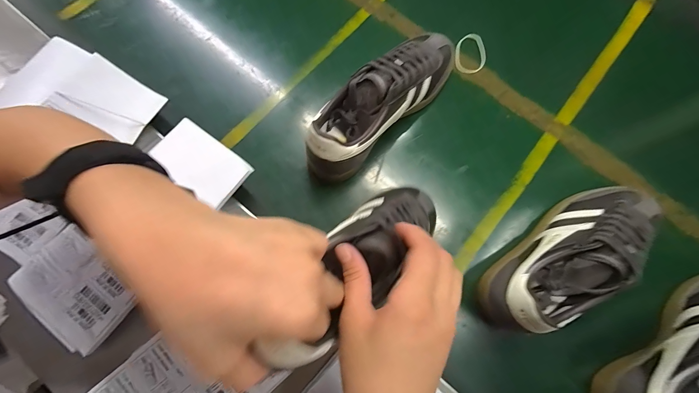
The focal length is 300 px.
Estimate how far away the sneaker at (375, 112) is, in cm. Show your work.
Edge pixels: (309, 171), (449, 38)
True span across the view: about 24.9 cm
Span in the image = sqrt((449 - 309)^2 + (171 - 38)^2) = 193 px
Distance = focal length * true span / span in the image = 300 * 24.9 / 193 = 38.7 cm
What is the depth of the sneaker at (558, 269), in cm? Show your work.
Edge pixels: (480, 314), (659, 207)
True span across the view: about 24.2 cm
Span in the image = sqrt((659 - 480)^2 + (314 - 207)^2) = 209 px
Distance = focal length * true span / span in the image = 300 * 24.2 / 209 = 34.7 cm
